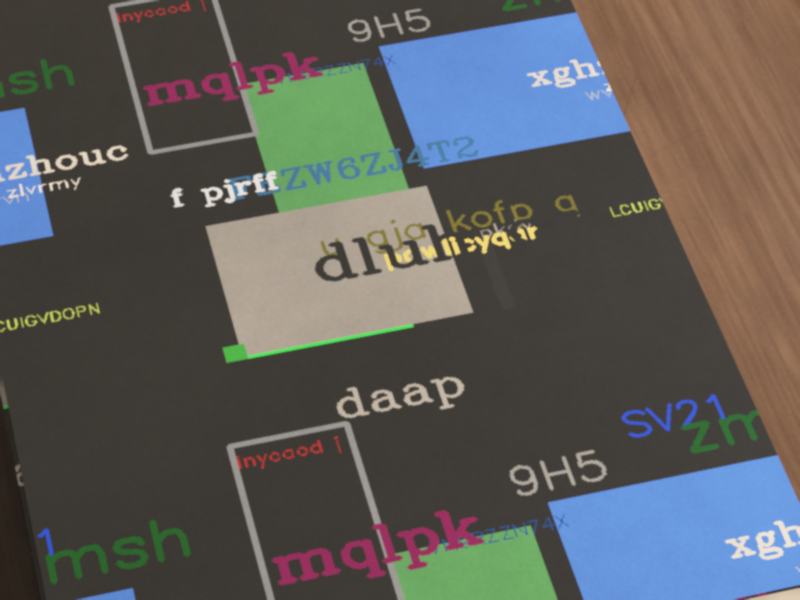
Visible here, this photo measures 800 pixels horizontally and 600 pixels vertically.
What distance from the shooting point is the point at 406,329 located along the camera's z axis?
0.541m

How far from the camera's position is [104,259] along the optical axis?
1.821ft

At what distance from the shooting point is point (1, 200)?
56.7 cm

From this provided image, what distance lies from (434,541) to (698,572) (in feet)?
0.173

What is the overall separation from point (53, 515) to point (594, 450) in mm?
111

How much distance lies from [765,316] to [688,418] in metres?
0.072

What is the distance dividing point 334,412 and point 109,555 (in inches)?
2.26

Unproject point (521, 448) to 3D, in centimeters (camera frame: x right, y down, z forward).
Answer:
(2.5, 3.1, 51.9)

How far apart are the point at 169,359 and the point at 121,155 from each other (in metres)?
0.063

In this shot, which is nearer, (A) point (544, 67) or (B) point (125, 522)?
(B) point (125, 522)

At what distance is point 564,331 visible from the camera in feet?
1.774

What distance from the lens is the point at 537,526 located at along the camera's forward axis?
0.506 m

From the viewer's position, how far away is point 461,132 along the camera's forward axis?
0.582 m

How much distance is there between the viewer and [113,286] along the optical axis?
55.0 centimetres

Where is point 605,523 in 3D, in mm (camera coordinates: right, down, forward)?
(41, 45, 506)

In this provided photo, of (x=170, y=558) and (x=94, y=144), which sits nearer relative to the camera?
(x=170, y=558)

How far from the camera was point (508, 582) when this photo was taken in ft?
1.629

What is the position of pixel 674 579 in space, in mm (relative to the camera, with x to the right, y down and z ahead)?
(54, 55, 497)

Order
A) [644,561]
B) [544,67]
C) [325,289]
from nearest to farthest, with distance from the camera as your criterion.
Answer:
[644,561], [325,289], [544,67]

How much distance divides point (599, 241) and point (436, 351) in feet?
0.159

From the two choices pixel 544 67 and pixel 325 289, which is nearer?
pixel 325 289

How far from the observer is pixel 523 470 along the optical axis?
51.5 cm

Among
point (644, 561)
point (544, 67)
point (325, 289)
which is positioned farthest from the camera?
point (544, 67)
